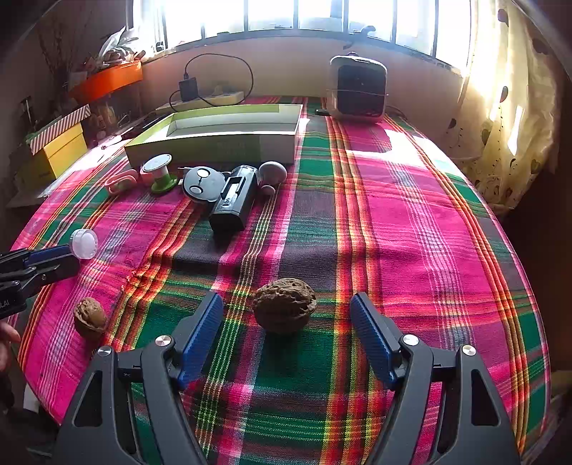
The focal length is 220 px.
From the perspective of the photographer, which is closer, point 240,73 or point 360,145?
point 360,145

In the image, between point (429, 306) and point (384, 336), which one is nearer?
point (384, 336)

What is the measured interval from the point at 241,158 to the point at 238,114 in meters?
0.154

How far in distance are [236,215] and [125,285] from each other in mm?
101

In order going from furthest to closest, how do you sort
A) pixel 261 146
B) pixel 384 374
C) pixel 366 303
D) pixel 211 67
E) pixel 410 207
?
pixel 211 67
pixel 261 146
pixel 410 207
pixel 366 303
pixel 384 374

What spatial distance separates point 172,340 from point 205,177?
14.8 centimetres

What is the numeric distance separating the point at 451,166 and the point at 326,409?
1.213 ft

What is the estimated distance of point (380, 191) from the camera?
20.3 centimetres

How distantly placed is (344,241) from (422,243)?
7.0 cm

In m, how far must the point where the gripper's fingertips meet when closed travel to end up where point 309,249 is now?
0.040

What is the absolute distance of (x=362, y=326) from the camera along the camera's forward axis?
9.4 cm

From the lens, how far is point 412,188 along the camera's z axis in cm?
21.0

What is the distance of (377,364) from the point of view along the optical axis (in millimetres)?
72

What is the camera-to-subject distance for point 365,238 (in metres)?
0.156

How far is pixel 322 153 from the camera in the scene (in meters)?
0.256

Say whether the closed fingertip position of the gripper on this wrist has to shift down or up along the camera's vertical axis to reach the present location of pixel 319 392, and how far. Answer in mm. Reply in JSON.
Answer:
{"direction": "down", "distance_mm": 39}

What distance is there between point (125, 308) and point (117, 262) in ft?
0.155

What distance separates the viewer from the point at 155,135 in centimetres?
29.6

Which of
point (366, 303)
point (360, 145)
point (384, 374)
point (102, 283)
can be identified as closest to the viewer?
point (384, 374)

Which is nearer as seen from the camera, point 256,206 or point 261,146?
point 256,206

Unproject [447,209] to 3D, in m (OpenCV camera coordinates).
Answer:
(0.176, -0.032, 0.187)

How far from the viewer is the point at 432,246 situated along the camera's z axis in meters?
0.153

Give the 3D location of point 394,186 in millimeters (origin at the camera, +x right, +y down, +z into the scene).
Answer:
(119, -58, 211)

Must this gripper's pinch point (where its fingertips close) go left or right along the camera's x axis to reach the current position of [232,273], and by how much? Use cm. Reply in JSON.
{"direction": "left", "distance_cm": 3.5}

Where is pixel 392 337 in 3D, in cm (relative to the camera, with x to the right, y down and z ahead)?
(4.3, 3.8, 7.3)

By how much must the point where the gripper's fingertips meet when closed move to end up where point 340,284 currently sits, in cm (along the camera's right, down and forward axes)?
(3.5, -0.8, 0.5)

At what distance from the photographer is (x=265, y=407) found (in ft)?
0.274
